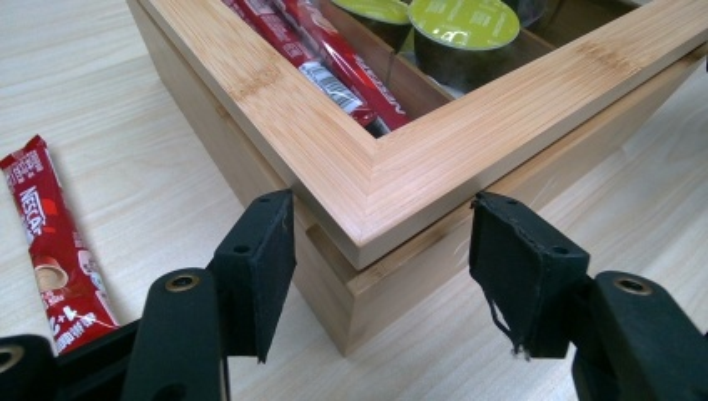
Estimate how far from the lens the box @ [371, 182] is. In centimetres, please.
approximately 8.8 centimetres
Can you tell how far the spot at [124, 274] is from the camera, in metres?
approximately 0.174 metres
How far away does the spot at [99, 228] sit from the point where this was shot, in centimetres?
approximately 18.8 centimetres
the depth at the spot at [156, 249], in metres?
approximately 0.183 metres
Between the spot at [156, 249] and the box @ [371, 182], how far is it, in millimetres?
approximately 144 millimetres
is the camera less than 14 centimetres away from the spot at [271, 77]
yes
